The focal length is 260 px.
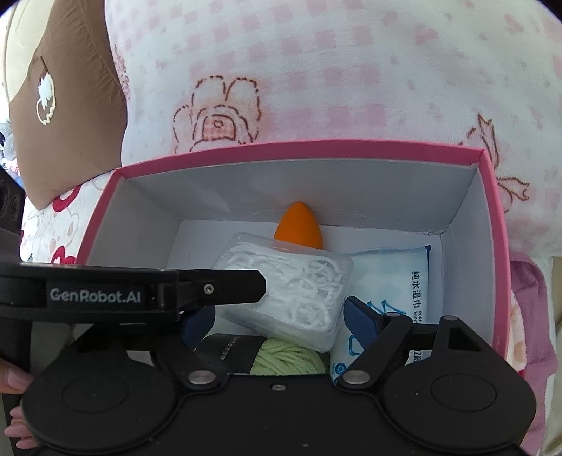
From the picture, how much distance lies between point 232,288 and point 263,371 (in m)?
0.058

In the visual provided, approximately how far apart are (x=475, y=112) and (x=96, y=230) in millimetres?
312

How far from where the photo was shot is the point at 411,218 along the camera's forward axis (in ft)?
0.576

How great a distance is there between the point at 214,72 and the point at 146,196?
0.142 metres

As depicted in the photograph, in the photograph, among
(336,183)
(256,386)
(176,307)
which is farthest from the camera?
(336,183)

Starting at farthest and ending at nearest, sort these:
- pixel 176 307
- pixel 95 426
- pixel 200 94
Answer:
1. pixel 200 94
2. pixel 176 307
3. pixel 95 426

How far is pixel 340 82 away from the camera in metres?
0.151

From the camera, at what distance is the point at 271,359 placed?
142mm

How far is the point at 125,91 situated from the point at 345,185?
0.942ft

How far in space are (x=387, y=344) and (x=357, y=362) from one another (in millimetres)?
14

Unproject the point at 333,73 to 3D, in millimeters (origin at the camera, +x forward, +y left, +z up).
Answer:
(149, -39, 115)

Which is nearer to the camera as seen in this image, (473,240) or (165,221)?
(473,240)

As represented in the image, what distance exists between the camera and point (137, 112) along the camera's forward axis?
0.229 m

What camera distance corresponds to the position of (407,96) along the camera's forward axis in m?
0.137

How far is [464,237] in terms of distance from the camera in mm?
130

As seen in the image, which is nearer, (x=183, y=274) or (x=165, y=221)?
(x=183, y=274)

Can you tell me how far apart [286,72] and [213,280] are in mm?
152

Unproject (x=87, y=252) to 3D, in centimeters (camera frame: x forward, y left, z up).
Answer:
(18.4, 16.8, -1.1)

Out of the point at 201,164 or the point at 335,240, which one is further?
the point at 335,240

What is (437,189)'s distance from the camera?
13.5 centimetres

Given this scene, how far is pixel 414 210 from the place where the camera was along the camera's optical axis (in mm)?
165

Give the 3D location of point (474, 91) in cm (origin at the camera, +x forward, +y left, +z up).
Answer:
(11.2, -13.0, 9.8)

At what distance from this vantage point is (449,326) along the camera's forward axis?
0.246ft
